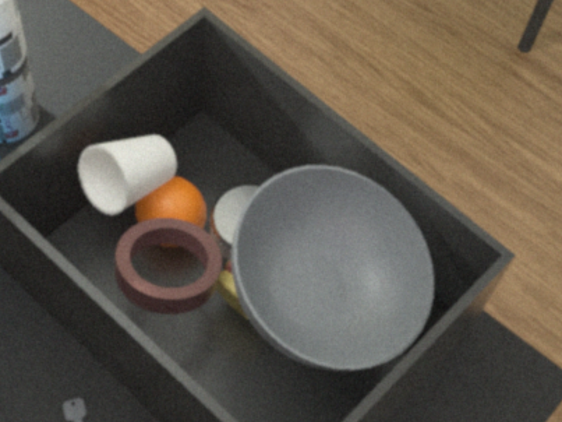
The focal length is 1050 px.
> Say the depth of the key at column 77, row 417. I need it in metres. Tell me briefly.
1.020 m, roughly.
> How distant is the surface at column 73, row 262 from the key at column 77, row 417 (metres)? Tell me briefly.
Somewhere around 0.171 m.
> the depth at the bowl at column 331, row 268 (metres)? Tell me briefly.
1.030 m, roughly.
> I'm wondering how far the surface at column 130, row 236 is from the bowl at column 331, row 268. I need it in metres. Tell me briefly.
It's about 0.199 m.
